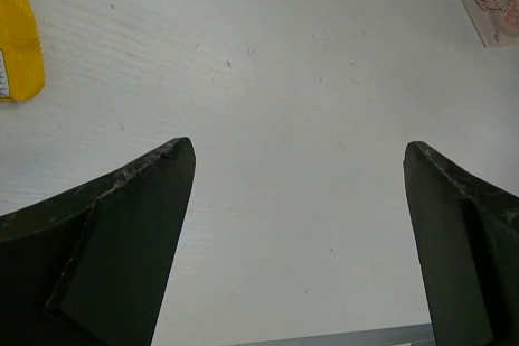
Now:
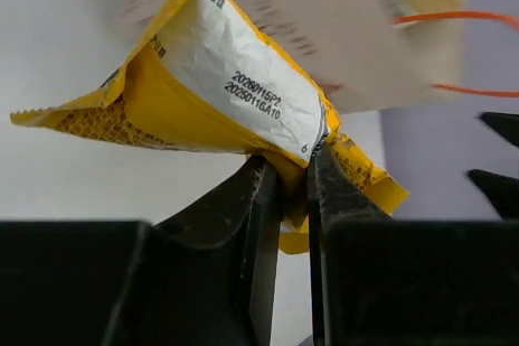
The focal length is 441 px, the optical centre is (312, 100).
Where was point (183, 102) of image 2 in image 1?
moved
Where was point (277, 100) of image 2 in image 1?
moved
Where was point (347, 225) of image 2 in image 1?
on the gripper
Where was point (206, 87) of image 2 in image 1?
moved
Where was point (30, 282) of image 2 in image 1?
on the gripper
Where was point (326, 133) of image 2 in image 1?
moved
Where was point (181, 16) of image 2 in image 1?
moved
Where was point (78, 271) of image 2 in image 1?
on the gripper
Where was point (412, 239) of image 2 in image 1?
on the gripper
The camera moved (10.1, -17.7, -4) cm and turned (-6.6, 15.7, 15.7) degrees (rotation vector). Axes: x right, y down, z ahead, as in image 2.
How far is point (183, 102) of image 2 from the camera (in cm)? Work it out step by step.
Match in image 1: it moved, so can't triangulate
Depth by eye ≈ 11.1 cm
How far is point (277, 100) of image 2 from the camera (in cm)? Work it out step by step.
Match in image 1: it moved, so can't triangulate
Depth by eye ≈ 12.3 cm
